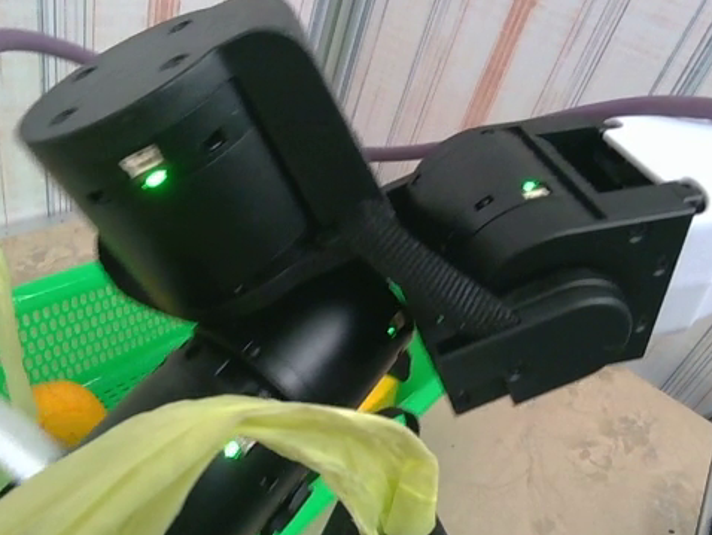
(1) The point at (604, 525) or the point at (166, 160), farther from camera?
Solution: the point at (604, 525)
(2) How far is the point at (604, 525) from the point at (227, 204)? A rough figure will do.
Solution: around 20 in
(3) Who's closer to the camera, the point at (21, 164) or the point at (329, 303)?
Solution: the point at (329, 303)
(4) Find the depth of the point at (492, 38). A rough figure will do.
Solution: around 30 in
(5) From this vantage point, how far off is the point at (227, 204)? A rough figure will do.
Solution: around 5 in
